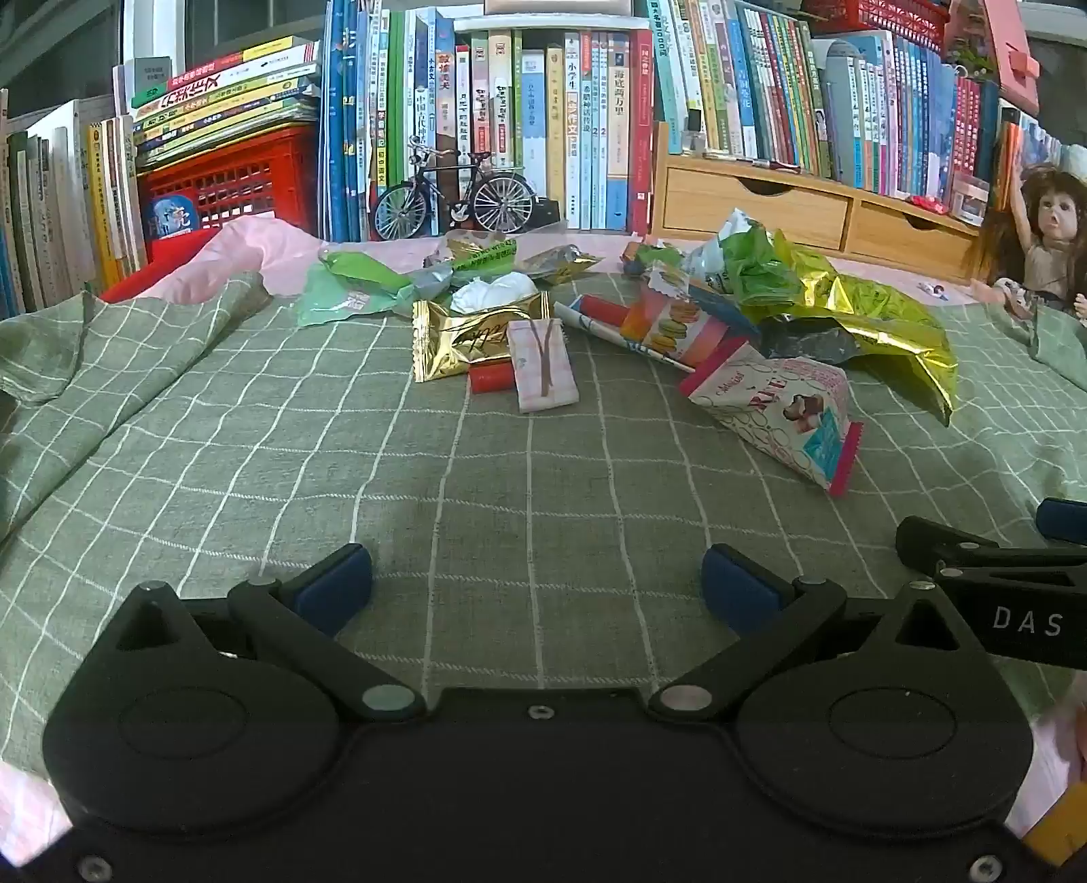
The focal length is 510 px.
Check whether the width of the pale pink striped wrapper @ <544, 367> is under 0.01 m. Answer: nope
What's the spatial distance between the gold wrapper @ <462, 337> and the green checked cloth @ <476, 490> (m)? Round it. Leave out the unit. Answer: 0.09
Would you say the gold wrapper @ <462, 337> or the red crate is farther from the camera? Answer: red crate
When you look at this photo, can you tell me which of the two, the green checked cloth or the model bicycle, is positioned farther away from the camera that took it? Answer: model bicycle
